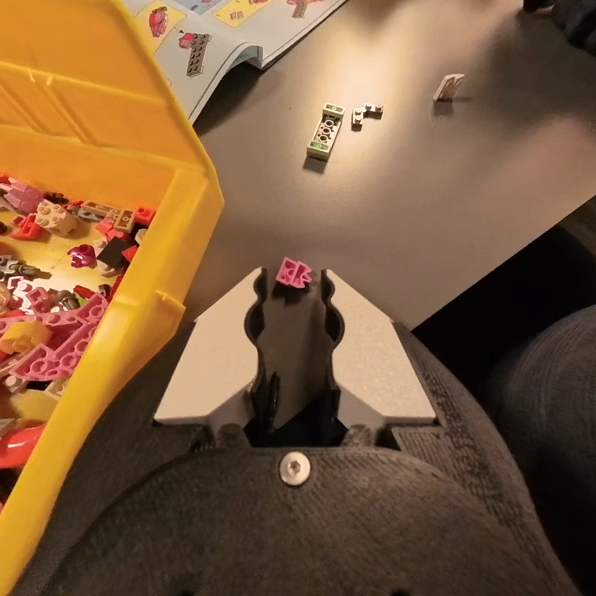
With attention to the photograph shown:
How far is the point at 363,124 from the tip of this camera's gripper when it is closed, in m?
0.141

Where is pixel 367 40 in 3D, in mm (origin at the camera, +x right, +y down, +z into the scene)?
(64, -237, 230)

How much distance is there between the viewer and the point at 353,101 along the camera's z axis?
0.675 ft

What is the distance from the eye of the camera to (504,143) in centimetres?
19.9

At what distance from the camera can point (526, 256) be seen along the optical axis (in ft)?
0.970

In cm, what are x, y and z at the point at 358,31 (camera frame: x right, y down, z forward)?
(5.7, -24.9, 23.4)

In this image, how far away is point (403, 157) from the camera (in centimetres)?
19.0

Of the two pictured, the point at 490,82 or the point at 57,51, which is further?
the point at 490,82

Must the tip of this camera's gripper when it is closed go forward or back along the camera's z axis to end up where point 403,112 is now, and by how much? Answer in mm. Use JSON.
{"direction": "forward", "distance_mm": 52}

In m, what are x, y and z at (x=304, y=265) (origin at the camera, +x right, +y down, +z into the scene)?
(0.004, -0.020, 0.151)

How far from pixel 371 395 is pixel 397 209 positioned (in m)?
0.148

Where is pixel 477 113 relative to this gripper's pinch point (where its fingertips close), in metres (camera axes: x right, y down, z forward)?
(0.149, -0.138, 0.055)

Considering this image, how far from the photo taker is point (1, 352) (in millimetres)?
121

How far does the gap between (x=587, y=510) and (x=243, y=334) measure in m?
0.184

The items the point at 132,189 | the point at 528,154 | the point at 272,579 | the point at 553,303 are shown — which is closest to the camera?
the point at 272,579

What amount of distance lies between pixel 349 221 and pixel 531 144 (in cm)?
16.8

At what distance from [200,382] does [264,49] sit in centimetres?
28.1

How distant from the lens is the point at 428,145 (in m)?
0.194

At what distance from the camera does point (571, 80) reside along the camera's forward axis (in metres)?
0.225

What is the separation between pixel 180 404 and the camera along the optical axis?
6.6 cm

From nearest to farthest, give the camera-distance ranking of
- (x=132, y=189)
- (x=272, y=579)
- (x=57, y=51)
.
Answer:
(x=272, y=579) → (x=57, y=51) → (x=132, y=189)

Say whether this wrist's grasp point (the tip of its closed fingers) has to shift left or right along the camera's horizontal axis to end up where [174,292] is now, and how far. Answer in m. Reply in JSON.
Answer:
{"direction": "left", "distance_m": 0.054}

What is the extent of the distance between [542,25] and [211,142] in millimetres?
352

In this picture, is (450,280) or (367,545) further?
(450,280)

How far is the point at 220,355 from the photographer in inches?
3.17

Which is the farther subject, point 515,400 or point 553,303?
point 553,303

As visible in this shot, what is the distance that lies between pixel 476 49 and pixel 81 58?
1.050 ft
